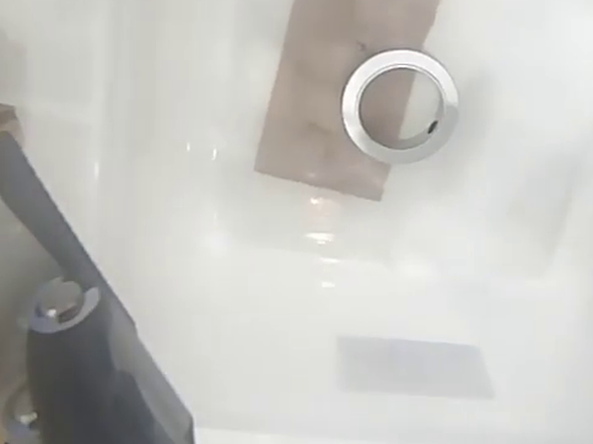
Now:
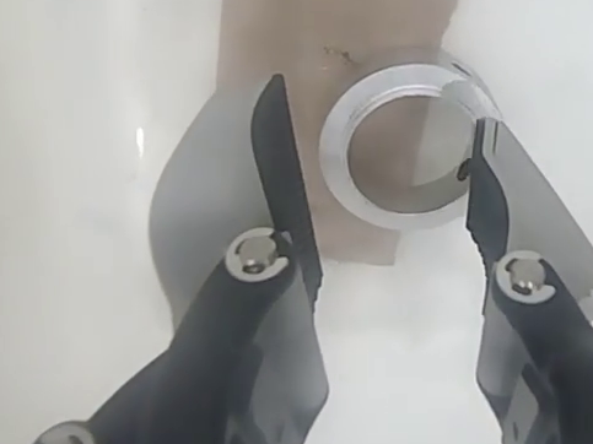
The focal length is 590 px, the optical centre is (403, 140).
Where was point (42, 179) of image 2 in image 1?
[154, 112]
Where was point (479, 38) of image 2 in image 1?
[446, 43]
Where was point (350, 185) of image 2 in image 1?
[358, 124]
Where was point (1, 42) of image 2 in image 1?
[152, 16]
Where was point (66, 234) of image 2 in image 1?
[160, 154]
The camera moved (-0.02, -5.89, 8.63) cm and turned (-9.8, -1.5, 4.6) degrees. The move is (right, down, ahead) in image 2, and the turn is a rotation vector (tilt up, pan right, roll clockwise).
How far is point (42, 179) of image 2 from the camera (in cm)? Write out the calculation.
In image 1: (154, 112)
Lens distortion: too large to triangulate
Depth ≈ 16.7 cm
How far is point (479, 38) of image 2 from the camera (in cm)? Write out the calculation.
In image 1: (446, 43)
Lens distortion: small
With the camera's turn undone = (446, 43) rotated by (9.8, 1.5, -4.6) degrees = (451, -69)
Shift in y = -69 - 38 = -107 px
Pixels from centre = -69 - 140 = -209 px
Depth = (focal length × move down - pixels from centre × move ahead) / shift = (590 × (-5.89) - (-209) × 8.63) / (-107) = (-3475.1 - (-1803.67)) / (-107) = -1671.43 / (-107) = 15.6 cm
